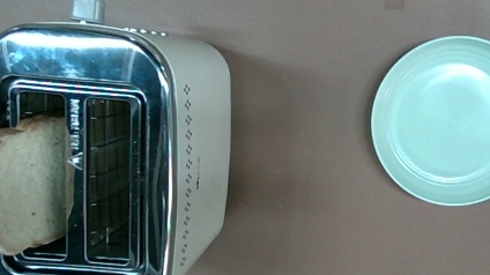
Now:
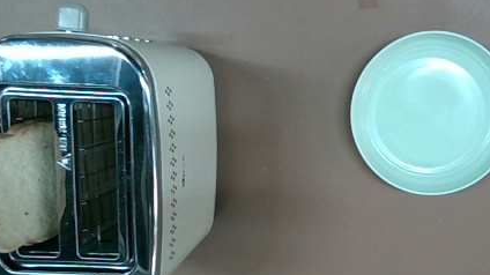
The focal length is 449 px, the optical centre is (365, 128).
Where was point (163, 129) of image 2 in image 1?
[180, 130]
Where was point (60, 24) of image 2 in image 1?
[75, 14]
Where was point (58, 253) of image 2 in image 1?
[65, 256]
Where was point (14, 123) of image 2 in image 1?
[23, 117]
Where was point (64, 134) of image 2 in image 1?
[76, 132]
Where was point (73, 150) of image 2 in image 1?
[85, 149]
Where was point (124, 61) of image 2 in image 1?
[142, 57]
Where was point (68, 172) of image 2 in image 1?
[79, 172]
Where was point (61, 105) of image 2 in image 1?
[75, 101]
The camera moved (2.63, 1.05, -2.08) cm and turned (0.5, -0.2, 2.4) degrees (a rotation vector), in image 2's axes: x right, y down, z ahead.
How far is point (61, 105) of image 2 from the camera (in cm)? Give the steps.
Match in image 1: (75, 101)
Lens distortion: small
Corrected for the turn = (75, 101) rotated by (-0.5, 0.2, -2.4) degrees = (77, 117)
Shift in x = 77 - 61 = 16 px
Pixels from centre = 77 - 365 = -288 px
Depth = (focal length * move right - pixels from centre * move ahead) / shift = (449 * 2.63 - (-288) * (-2.08)) / 16 = (1180.87 - 599.04) / 16 = 581.83 / 16 = 36.4 cm
